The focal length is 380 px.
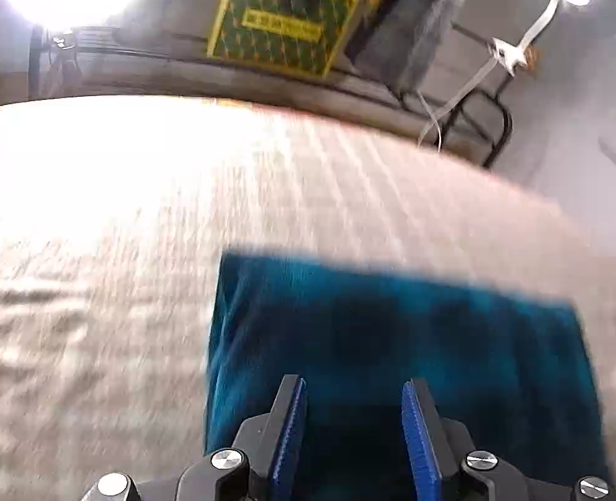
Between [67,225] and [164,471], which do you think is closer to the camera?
[164,471]

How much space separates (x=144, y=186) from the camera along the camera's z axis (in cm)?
34.7

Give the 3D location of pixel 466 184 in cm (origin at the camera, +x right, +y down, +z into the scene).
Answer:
(27.1, -11.8, 61.3)

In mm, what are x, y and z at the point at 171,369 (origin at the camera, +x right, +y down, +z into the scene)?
(-91, 75, 229)

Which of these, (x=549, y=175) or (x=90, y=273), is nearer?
(x=90, y=273)

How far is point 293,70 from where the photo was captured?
983 mm

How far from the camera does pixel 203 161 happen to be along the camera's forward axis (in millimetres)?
403

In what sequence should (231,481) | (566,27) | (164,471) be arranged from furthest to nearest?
1. (566,27)
2. (164,471)
3. (231,481)

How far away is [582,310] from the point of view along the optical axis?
1.519 feet

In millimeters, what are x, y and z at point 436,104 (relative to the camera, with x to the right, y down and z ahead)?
(517, -618, 1445)

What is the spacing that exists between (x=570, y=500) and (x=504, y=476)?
0.058 ft

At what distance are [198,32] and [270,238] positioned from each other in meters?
0.895

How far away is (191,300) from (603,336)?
55.7 cm

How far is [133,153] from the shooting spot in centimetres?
37.9

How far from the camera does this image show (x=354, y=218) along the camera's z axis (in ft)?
1.349

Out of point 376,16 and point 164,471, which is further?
point 376,16

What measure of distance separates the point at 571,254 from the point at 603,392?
33.8cm

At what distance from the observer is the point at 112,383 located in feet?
0.686

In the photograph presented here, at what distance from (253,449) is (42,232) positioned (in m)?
0.295

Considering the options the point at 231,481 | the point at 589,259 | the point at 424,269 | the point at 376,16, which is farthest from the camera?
the point at 376,16

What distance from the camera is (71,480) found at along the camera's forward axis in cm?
15.7

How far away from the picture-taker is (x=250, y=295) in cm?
19.3

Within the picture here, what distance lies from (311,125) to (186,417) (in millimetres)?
458
